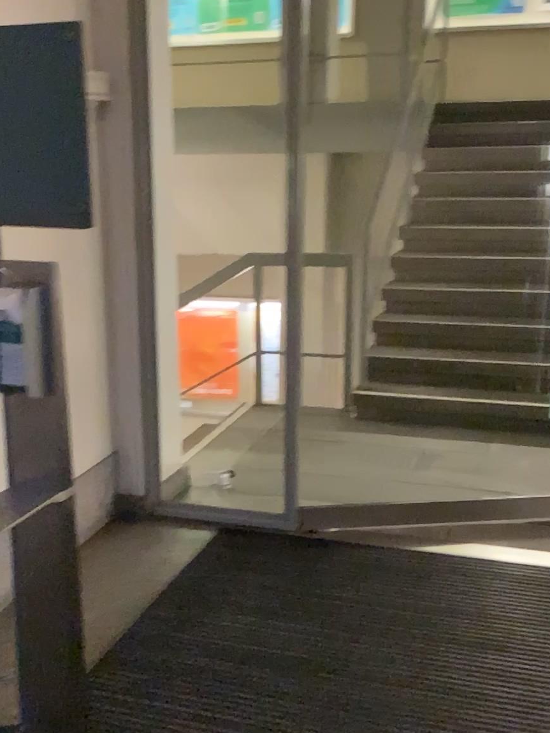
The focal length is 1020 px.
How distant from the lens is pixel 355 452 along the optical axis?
450 cm

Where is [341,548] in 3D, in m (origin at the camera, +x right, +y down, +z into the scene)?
(0.26, 0.72, 4.04)

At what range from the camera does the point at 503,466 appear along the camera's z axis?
4.40 m

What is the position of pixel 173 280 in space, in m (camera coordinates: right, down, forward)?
(-0.45, -0.38, 4.51)

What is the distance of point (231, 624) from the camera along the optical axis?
3.40 metres

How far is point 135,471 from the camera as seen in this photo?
4.40 metres

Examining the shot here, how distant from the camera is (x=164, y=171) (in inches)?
171

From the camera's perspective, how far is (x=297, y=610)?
3516 mm

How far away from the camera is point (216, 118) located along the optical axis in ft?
13.9

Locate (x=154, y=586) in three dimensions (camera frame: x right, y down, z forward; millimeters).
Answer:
(-439, 806, 3663)

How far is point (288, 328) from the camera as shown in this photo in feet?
13.3

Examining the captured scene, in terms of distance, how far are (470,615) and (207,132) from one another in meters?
2.18

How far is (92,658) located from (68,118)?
172 cm

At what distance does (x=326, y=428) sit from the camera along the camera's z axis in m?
4.67
